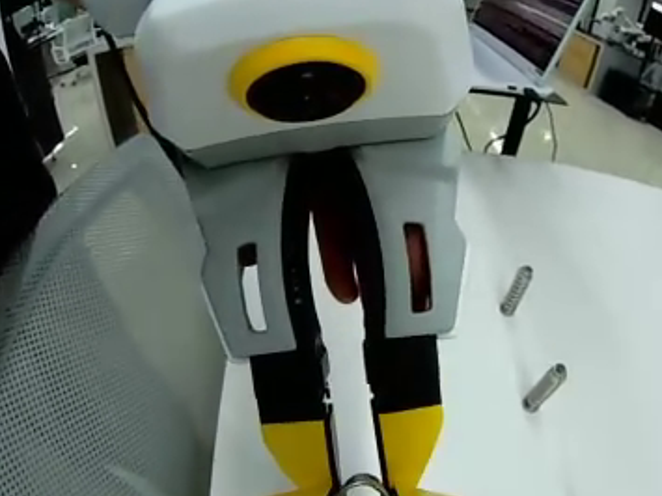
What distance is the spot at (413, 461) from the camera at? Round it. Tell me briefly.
Roughly 11 centimetres from the viewpoint.
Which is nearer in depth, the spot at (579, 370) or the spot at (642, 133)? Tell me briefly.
Should be the spot at (579, 370).
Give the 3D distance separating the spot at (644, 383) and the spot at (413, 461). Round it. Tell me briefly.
About 34 centimetres, straight-line.
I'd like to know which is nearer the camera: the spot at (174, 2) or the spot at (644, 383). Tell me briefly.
The spot at (174, 2).
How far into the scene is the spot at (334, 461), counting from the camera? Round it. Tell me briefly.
About 11 centimetres.
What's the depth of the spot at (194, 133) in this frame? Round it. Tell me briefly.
The spot at (194, 133) sits about 9 centimetres away.
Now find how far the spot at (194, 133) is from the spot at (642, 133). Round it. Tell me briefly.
Straight line: 483 centimetres.
